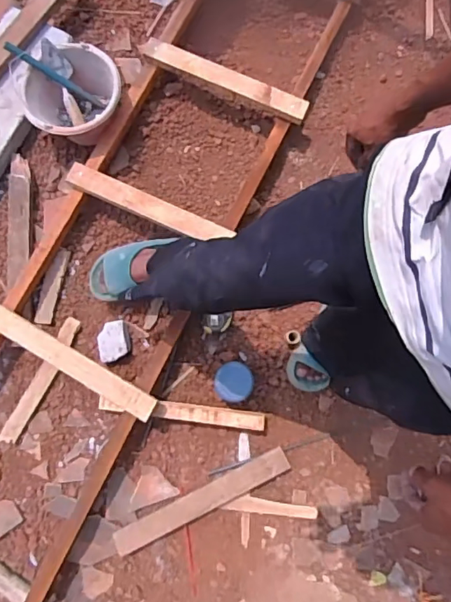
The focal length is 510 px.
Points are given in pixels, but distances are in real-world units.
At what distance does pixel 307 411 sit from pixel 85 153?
94.8cm

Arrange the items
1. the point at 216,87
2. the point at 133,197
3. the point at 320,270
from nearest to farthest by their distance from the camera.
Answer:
the point at 320,270, the point at 133,197, the point at 216,87

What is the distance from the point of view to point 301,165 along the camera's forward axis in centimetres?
147.3

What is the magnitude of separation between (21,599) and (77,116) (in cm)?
123.4

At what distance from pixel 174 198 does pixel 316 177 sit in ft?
1.364

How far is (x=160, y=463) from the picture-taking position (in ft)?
4.455

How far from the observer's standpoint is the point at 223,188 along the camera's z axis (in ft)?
4.712

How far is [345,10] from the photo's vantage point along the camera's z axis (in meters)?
1.439

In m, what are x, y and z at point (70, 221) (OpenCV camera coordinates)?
(-0.427, -0.219, 1.385)

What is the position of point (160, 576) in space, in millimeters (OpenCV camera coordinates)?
(-160, 670, 1303)

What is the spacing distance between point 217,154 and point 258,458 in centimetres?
83.2

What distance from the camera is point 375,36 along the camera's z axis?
1.520 meters

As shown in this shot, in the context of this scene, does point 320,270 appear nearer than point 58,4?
Yes

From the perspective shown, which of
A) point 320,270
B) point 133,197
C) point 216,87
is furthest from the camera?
point 216,87

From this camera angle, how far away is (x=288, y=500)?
135.2cm

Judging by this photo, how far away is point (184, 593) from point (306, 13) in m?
1.630

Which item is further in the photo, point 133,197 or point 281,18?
point 281,18

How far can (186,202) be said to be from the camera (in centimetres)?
143.2

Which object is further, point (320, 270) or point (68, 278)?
point (68, 278)

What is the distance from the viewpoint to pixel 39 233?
1.390 metres

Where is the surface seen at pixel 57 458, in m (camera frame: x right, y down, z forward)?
(-0.438, 0.407, 1.353)

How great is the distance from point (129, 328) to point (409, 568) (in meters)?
0.929

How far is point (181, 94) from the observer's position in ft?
4.756
